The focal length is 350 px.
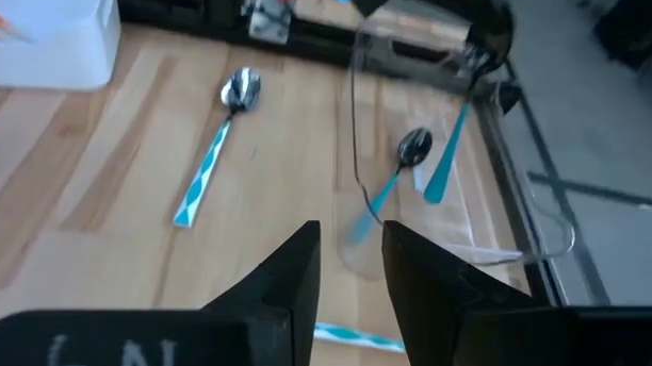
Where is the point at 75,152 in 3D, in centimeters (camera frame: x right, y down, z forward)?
(-23.3, -2.8, 31.8)

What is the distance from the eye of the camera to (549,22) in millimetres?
2811

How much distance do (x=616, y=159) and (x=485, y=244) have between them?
219.6 centimetres

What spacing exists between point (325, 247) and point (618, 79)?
319.3cm

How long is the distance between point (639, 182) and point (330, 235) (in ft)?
7.638

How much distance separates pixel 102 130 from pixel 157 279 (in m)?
0.166

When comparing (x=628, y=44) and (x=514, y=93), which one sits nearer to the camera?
(x=514, y=93)

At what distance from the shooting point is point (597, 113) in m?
2.197

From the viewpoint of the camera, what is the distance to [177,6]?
0.437m

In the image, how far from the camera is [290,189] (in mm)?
350

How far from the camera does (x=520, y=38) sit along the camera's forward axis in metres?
2.539

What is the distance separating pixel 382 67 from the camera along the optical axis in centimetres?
47.9

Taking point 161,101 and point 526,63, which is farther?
point 526,63

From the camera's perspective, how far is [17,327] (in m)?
0.034

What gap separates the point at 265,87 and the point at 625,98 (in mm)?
2967

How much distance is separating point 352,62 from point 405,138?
0.477 ft

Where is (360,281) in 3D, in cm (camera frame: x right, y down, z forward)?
(3.1, 8.9, 31.4)

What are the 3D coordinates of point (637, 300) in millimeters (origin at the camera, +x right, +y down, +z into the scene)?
(1302, 492, 1439)

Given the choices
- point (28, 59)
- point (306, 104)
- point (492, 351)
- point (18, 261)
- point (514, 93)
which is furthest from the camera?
point (514, 93)

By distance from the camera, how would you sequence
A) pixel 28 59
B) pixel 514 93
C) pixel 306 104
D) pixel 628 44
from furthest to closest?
pixel 628 44 > pixel 514 93 > pixel 306 104 > pixel 28 59

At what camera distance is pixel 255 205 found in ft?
1.084

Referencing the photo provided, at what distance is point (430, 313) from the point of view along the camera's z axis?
0.244ft

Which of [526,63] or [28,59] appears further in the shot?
[526,63]
